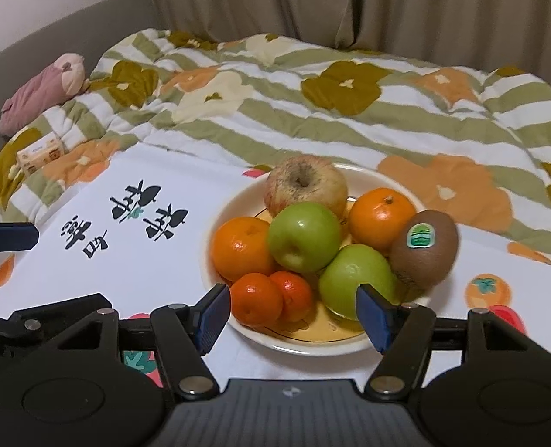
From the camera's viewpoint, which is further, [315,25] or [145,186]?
[315,25]

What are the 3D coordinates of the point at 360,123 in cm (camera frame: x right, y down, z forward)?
(20.7, -24.4, 75.0)

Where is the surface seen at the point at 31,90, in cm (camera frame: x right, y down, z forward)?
(-90.1, -47.4, 86.4)

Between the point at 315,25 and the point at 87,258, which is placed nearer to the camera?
the point at 87,258

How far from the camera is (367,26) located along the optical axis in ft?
3.290

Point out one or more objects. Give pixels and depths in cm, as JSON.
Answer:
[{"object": "small box", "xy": [41, 155], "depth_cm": 77.3}, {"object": "kiwi", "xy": [425, 246], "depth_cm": 20.2}, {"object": "red-yellow apple", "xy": [306, 183], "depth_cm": 26.6}, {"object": "cream bowl", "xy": [307, 344], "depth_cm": 21.1}, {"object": "pink plush toy", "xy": [46, 89], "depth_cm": 86.3}, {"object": "striped flowered quilt", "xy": [373, 111], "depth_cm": 74.5}]

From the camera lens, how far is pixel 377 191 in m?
0.265

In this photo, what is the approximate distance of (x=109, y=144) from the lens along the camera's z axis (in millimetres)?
876

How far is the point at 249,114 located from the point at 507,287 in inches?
29.08

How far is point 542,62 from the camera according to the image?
78.2 cm

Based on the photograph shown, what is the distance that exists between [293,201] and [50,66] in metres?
1.204

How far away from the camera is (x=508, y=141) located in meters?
0.578

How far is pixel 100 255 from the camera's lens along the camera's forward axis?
1.066 ft

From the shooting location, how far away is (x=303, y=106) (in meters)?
0.847

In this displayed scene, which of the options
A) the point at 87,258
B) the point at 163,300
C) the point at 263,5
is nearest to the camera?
the point at 163,300

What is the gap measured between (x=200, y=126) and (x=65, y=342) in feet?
2.760

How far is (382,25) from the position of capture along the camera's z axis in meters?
1.014

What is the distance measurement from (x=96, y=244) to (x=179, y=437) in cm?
35.2
